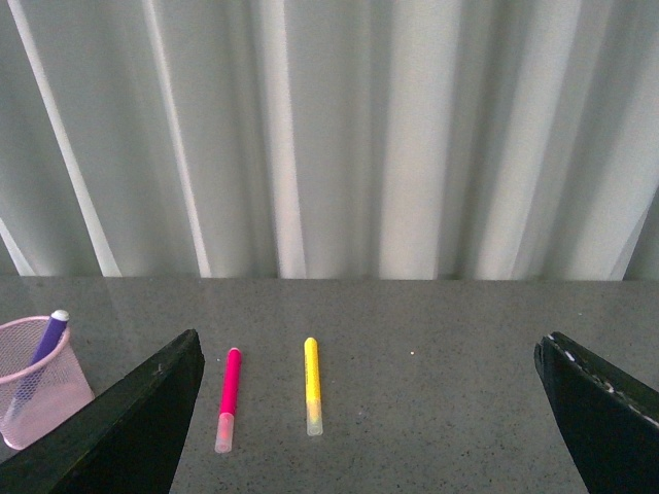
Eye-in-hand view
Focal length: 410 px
**Question:** For the log: distance between the spot at x=488, y=163 and the spot at x=624, y=340 (centimeters)?
**Answer:** 28.8

**Question:** What's the distance to the spot at x=488, y=163 from the camera position (centimeters)?
**Answer:** 57.5

**Question:** how far between the spot at x=20, y=61 and the spot at x=504, y=283
[centimeters]
**Answer:** 73.8

**Question:** Which lies at the greater depth: the spot at x=624, y=340 or the spot at x=504, y=283?
**Answer:** spot at x=504, y=283

**Question:** From the camera, how far is the spot at x=20, y=61 (centimeters)?
**Answer:** 52.2

